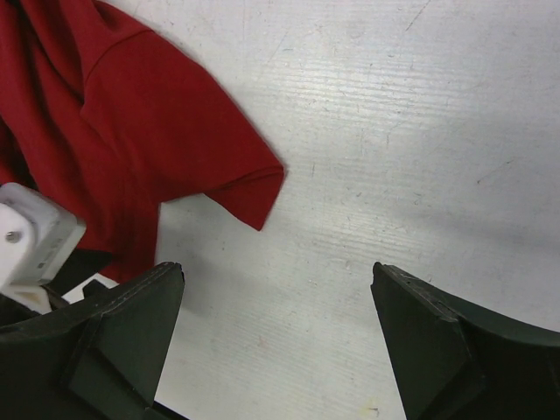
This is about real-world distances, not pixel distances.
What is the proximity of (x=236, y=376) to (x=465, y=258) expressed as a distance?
0.736 feet

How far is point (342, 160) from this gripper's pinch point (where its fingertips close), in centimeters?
10.7

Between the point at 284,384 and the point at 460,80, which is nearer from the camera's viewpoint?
the point at 460,80

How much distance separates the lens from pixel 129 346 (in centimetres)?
9.6

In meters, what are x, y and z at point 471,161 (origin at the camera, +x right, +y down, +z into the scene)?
(0.113, -0.028, 0.200)

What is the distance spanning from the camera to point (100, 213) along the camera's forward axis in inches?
12.86

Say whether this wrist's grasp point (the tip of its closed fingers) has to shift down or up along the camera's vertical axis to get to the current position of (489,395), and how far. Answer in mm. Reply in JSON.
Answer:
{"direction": "down", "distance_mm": 17}

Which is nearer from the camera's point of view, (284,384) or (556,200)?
(556,200)

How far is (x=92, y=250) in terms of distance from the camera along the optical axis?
314mm

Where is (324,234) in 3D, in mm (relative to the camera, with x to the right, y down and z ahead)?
(33, 18, 249)

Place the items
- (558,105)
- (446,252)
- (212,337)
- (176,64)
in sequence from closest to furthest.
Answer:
(558,105), (446,252), (176,64), (212,337)

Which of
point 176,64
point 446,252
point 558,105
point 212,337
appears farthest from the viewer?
point 212,337

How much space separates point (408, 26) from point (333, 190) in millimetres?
108

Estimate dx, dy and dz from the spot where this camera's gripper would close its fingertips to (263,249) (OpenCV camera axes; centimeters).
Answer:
(-0.8, 1.4, 12.4)

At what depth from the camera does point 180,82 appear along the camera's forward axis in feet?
0.86

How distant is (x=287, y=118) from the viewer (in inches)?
9.50

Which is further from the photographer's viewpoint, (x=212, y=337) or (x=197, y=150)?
(x=212, y=337)

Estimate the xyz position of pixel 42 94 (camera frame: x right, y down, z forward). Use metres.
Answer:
(-0.197, -0.096, 0.284)

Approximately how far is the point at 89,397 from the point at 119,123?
0.26 metres

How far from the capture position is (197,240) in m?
0.30

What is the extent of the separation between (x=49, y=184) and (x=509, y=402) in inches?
14.17

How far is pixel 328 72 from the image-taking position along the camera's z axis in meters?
0.22

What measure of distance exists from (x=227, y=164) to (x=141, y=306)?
17.3 centimetres

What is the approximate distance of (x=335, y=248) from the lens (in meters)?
0.25

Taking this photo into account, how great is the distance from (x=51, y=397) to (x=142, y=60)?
0.836ft

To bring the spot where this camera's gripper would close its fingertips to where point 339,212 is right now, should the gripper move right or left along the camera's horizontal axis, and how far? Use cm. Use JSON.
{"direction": "right", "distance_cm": 4.5}

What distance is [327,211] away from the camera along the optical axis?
0.24 m
